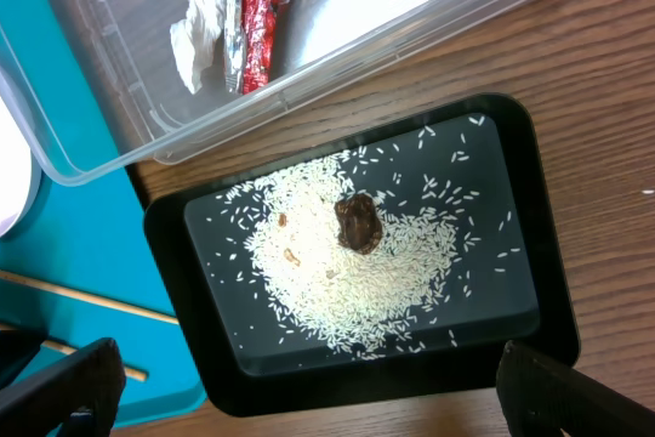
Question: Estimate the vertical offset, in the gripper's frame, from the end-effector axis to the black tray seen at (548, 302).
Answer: The up/down offset of the black tray seen at (548, 302) from the tool axis, in gripper coordinates, is 9.7 cm down.

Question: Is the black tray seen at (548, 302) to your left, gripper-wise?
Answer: No.

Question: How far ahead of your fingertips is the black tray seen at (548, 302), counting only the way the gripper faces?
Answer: Along the gripper's pointing direction, the black tray seen at (548, 302) lies ahead of the fingertips by 15.3 cm.

